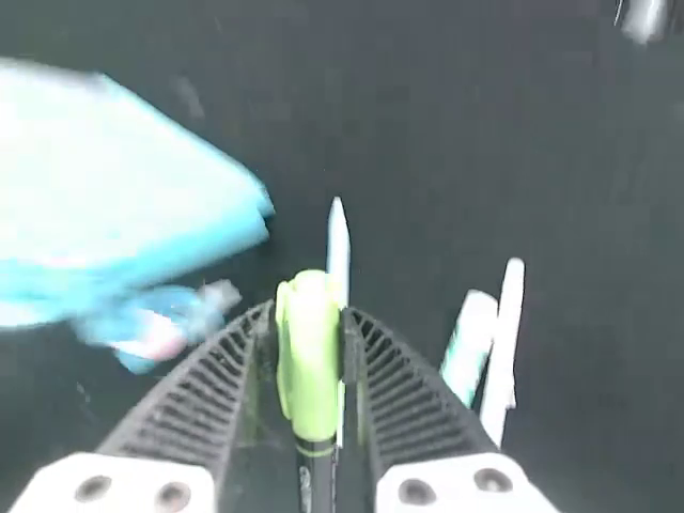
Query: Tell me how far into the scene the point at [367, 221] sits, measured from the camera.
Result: about 30.9 centimeters
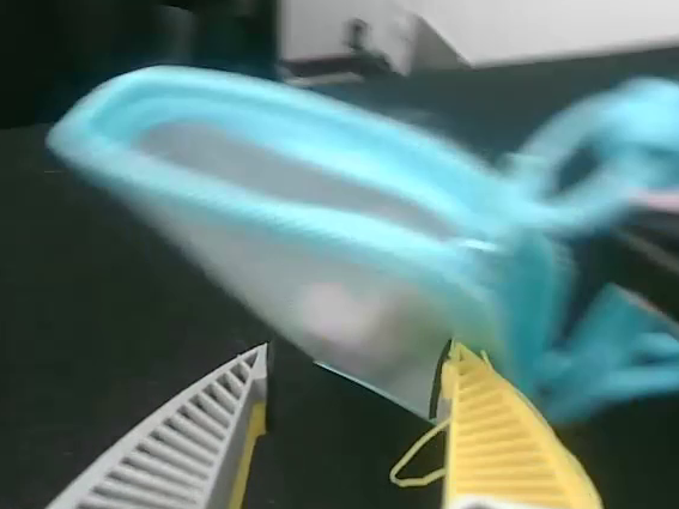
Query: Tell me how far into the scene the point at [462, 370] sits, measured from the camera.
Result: about 12.9 centimeters
